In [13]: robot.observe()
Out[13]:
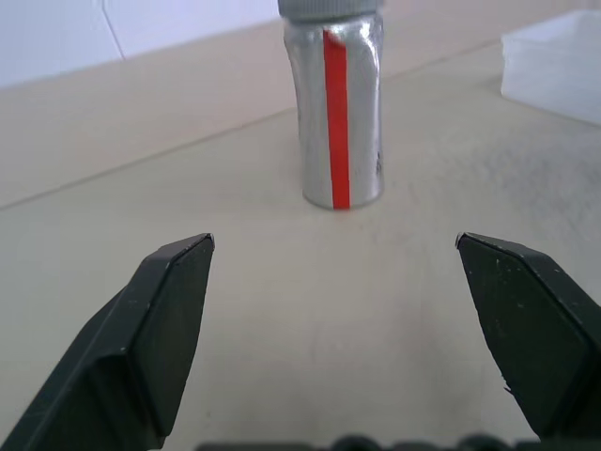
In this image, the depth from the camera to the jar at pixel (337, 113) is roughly 19.3 cm.
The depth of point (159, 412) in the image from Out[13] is 6.5 cm.
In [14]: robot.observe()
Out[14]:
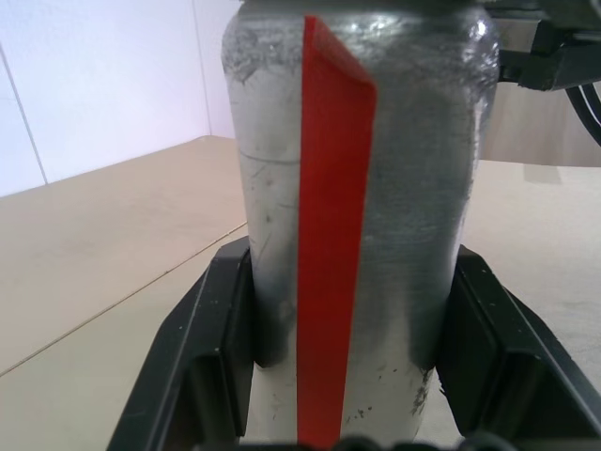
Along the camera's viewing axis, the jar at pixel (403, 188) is 5.8 cm out.
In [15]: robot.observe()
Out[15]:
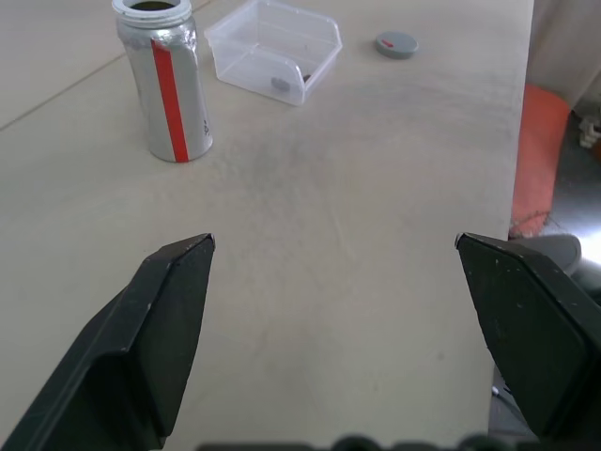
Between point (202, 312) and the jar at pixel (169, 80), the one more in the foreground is point (202, 312).
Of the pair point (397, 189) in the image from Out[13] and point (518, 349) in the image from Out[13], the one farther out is point (397, 189) in the image from Out[13].
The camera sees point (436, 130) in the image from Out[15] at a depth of 34.5 cm.
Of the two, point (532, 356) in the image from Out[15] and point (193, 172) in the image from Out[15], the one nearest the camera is point (532, 356) in the image from Out[15].
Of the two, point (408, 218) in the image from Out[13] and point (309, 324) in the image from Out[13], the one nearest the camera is point (309, 324) in the image from Out[13].
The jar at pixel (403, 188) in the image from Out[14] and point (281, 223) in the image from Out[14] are 2.1 cm apart.
